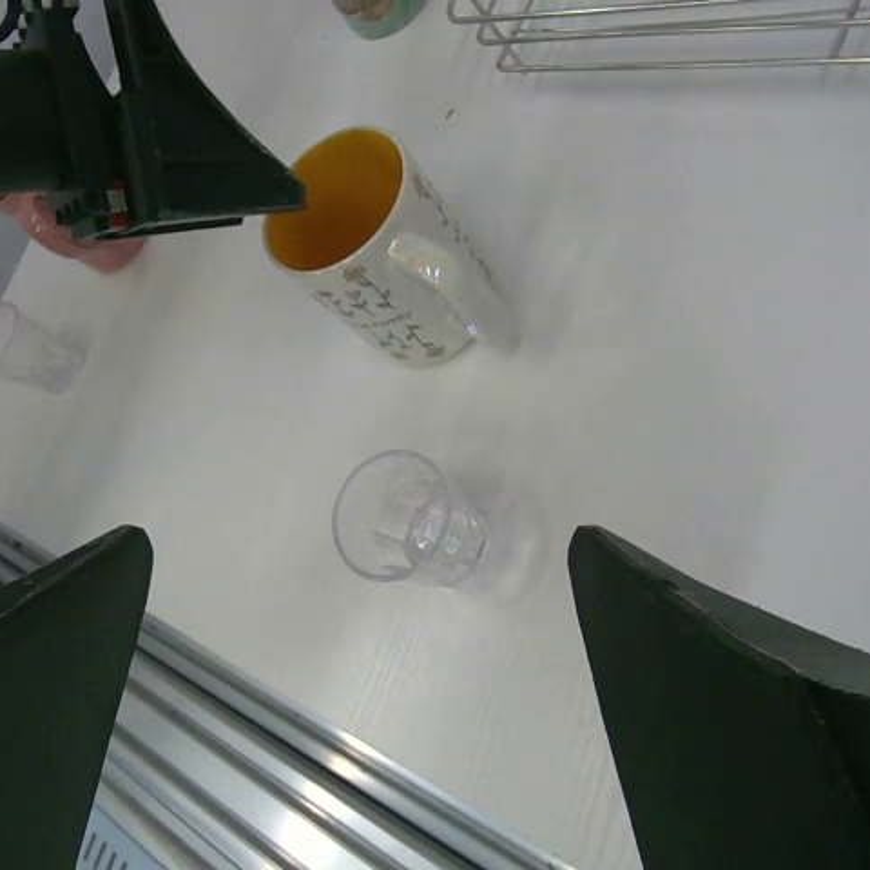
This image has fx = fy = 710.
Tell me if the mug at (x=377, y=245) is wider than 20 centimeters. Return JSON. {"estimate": false}
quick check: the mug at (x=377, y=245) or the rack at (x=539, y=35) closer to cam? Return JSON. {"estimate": "mug"}
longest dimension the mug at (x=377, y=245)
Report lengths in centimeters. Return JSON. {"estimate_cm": 13.9}
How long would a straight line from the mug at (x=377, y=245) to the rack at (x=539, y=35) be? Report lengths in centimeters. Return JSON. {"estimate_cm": 25.8}
